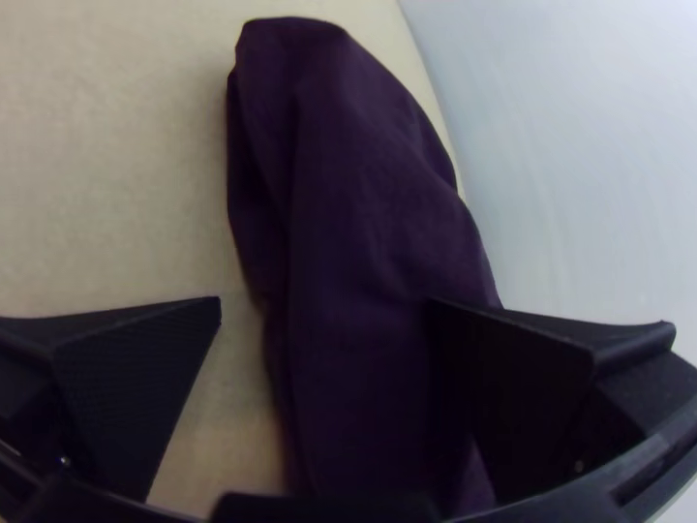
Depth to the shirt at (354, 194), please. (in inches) Roughly 3.9 inches.
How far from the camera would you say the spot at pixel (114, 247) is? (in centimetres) I'd say 9.7 centimetres.
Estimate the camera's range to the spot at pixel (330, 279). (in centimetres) Roughly 10.2 centimetres from the viewpoint.
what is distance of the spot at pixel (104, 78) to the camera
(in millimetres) Roughly 95 millimetres from the viewpoint.
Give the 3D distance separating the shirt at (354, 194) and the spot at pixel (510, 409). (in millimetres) About 75 millimetres, straight-line.
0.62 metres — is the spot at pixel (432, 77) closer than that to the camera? yes
